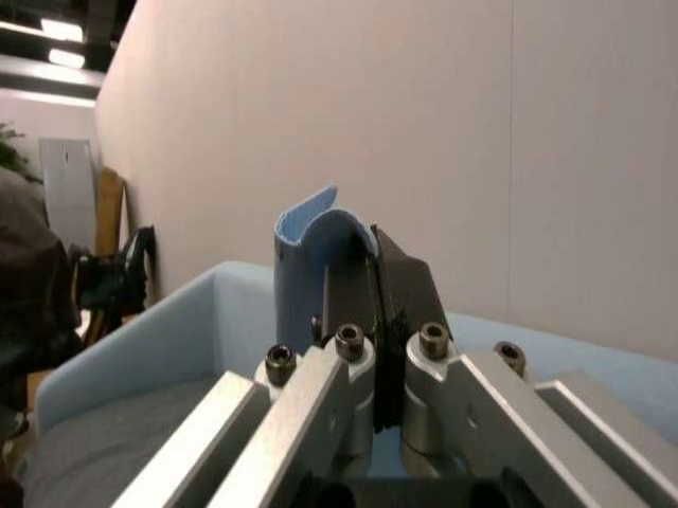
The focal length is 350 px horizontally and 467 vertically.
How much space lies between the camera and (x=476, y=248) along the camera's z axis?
0.69m

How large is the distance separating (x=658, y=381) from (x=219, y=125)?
1559 mm

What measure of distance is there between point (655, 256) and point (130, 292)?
3069 mm

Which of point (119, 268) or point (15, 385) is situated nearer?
point (15, 385)

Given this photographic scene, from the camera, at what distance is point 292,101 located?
111.0 centimetres

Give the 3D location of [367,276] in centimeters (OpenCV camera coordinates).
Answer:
(1.2, 0.6, 13.1)

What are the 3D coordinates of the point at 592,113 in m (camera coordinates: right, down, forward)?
(0.394, -0.164, 0.521)

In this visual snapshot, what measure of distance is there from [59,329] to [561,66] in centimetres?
194.5

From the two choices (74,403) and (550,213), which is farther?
(74,403)

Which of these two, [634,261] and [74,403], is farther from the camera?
[74,403]

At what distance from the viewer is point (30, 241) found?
4.666 ft

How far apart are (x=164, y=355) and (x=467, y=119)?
120.8 cm

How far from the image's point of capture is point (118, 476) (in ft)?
2.57

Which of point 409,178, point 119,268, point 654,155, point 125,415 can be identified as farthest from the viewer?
point 119,268

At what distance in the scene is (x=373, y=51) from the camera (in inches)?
33.18

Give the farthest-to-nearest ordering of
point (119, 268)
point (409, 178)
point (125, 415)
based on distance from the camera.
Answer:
point (119, 268) → point (125, 415) → point (409, 178)

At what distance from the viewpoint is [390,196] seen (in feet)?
2.75

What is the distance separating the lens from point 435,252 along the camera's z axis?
75.5 centimetres

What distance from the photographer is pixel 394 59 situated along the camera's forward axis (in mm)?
797

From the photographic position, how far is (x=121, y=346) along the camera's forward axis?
122.2 centimetres

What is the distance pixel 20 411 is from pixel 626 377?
6.681 ft

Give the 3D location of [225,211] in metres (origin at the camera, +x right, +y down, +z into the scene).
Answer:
(-0.505, -0.156, 1.566)

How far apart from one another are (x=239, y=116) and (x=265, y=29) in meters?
0.30
